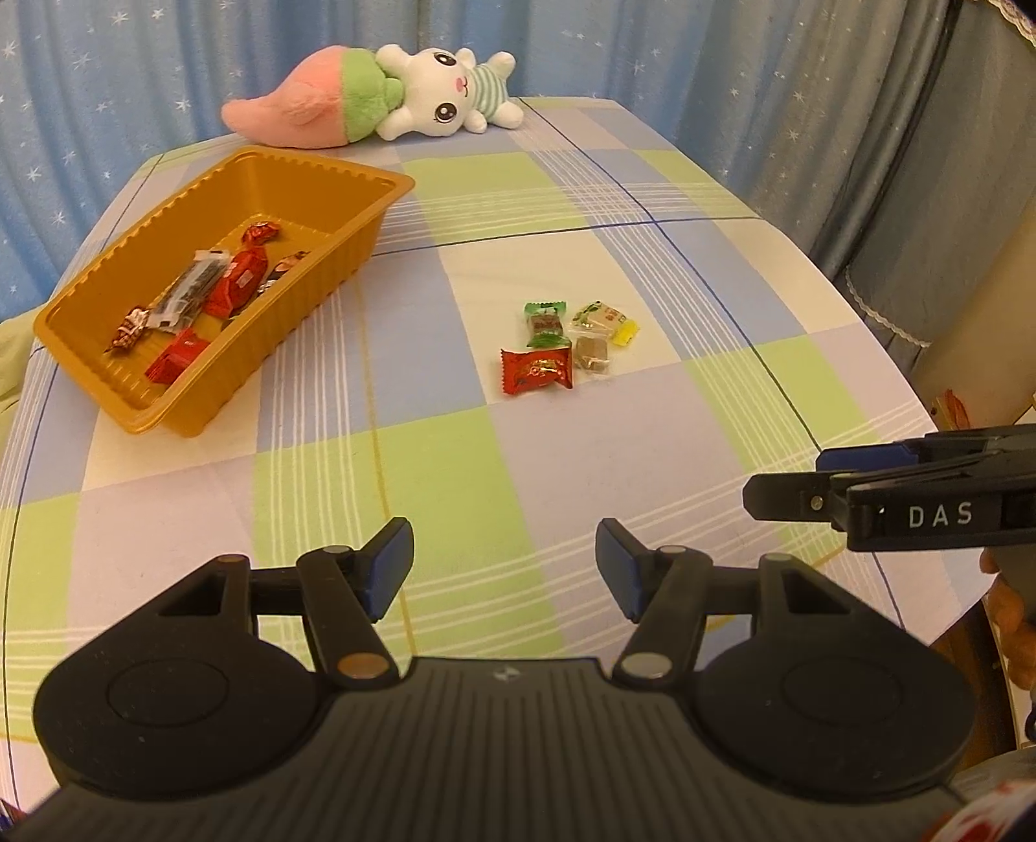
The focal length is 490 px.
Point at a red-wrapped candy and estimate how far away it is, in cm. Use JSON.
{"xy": [530, 370], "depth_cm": 29.9}
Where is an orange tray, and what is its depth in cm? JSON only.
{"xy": [329, 206], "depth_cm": 37.2}
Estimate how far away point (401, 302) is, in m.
0.35
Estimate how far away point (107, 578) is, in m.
0.20
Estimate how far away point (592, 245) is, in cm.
40.8
